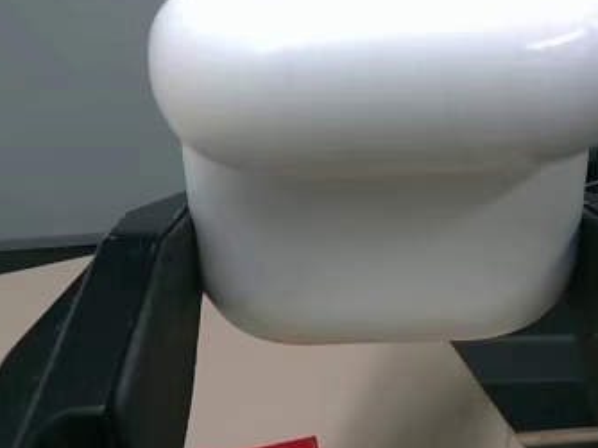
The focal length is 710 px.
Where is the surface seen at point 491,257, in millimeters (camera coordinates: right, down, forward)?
(23, 4, 85)

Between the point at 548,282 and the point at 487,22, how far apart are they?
0.037 meters

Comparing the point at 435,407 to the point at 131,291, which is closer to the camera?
the point at 131,291

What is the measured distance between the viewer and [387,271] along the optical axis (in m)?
0.087

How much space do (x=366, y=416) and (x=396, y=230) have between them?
31.7cm

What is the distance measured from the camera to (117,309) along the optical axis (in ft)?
0.228

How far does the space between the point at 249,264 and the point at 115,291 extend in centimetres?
1.9

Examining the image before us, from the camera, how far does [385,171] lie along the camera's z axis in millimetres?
74

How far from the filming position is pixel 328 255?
0.086 m

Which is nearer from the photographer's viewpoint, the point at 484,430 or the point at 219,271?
the point at 219,271

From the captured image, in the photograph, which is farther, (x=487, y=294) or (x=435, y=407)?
(x=435, y=407)

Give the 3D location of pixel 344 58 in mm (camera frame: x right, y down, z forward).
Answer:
(4, -16, 65)

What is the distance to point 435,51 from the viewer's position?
0.212 ft

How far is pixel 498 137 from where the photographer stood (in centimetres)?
6.9

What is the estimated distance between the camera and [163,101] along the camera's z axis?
72mm

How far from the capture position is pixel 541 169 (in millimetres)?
77

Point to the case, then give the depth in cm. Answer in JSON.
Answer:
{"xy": [394, 162], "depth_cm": 7.2}

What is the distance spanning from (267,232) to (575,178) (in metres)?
0.036
